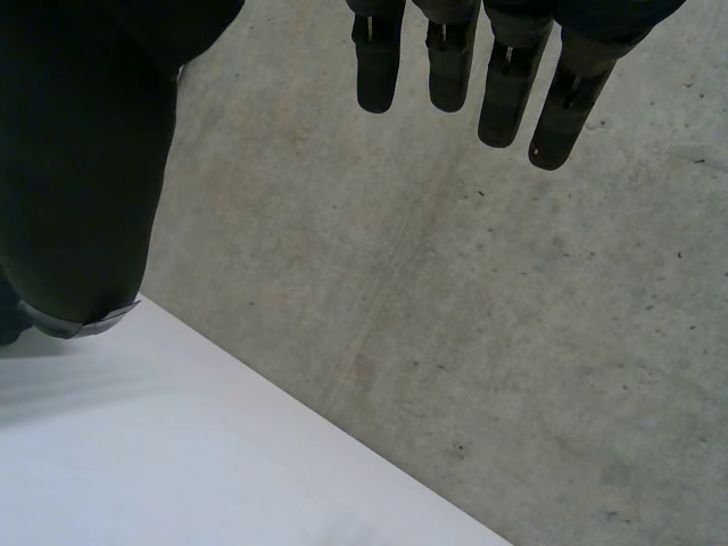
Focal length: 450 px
Tell me the distance from the camera to the spot at pixel (353, 309). A rough figure will do. Say it as you would aloud. -> seven hundred twenty-seven millimetres
Tell me the distance from the camera to the spot at pixel (354, 317). A rough figure will do. Say it as you would aloud. -> seven hundred twenty-six millimetres
Tell me the distance from the camera to the spot at pixel (89, 482). A rough figure will do. Say it as you would aloud. -> three hundred eighty-eight millimetres
Tell me the distance from the camera to the spot at pixel (623, 98). A rough figure will do. Say it as you would aloud. -> six hundred two millimetres
Tell me the distance from the camera to the spot at pixel (143, 331). A rough figure will do. Say it as you would aloud. -> seven hundred thirty-one millimetres
Tell me the distance from the camera to the spot at pixel (404, 83). A rough figure will do. Say it as you would aloud. -> seven hundred twenty-two millimetres
